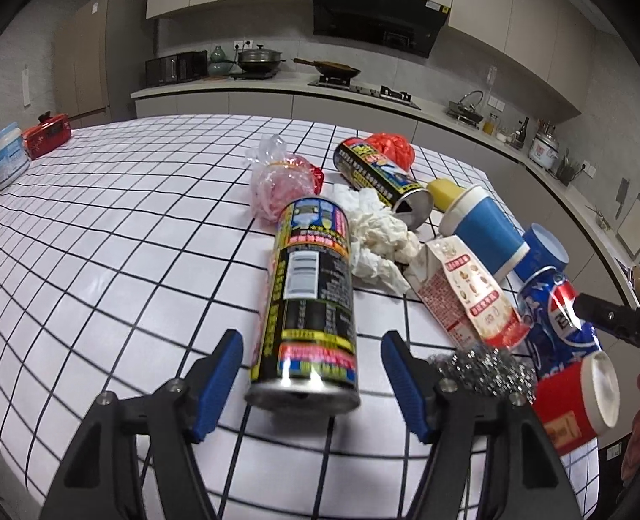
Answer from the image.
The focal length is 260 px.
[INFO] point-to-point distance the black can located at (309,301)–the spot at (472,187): 200 millimeters
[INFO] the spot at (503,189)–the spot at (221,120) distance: 1875 millimeters
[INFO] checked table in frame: Yes
